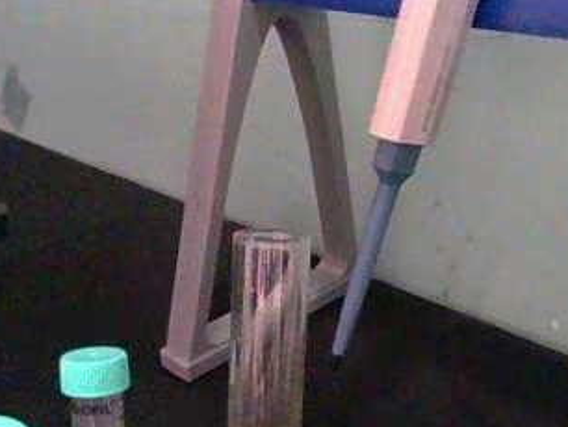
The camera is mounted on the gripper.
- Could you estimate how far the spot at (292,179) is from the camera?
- 56.3 cm
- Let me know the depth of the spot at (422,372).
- 42.5 cm
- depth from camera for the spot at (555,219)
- 43.0 cm
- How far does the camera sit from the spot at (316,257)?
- 55.7 cm
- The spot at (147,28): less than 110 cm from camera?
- Yes
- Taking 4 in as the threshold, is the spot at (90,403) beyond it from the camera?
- Yes
